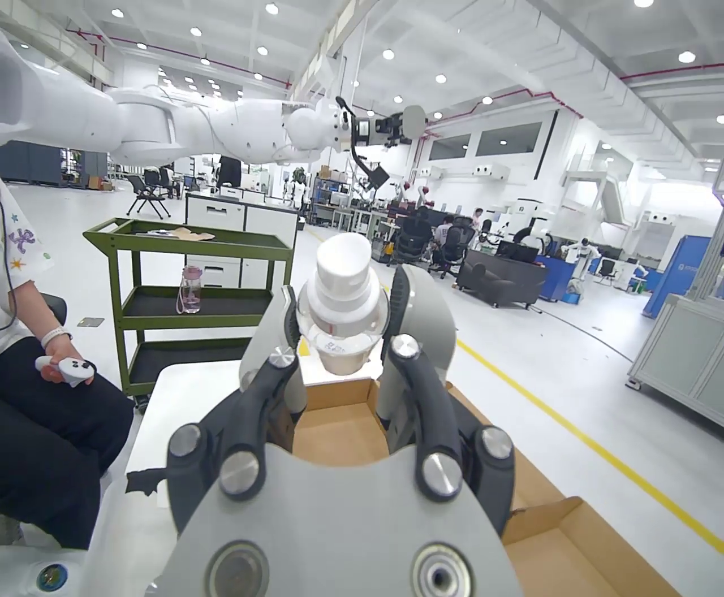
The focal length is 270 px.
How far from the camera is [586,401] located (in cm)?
168.0

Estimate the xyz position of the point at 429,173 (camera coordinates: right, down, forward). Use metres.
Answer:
(1.738, -2.639, 6.147)

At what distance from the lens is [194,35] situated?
494.5 centimetres

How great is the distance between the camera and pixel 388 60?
464.2 centimetres

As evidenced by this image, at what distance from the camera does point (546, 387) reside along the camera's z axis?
5.818 feet

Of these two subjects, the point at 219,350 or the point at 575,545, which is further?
the point at 219,350

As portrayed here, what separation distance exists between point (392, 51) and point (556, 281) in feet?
14.768

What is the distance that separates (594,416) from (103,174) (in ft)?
25.749

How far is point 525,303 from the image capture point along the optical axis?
3.566m

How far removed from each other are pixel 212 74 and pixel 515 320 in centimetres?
792.0

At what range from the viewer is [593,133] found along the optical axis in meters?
4.361

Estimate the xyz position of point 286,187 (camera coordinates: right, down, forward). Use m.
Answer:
(-1.411, -2.104, 5.607)

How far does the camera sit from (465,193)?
5929 millimetres

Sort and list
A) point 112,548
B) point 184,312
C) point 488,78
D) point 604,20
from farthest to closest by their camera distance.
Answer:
point 488,78 → point 604,20 → point 184,312 → point 112,548

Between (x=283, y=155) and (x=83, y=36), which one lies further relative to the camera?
(x=83, y=36)

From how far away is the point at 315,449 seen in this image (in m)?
0.474

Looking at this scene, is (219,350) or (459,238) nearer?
(219,350)

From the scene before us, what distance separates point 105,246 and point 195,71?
24.572ft

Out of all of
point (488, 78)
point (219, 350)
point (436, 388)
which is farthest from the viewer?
point (488, 78)

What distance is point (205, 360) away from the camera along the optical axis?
1.343 m

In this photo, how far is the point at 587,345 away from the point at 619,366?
0.339 m

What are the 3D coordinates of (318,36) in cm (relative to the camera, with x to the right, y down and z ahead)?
(-61.8, -441.0, 449.0)

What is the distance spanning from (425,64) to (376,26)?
3.943ft
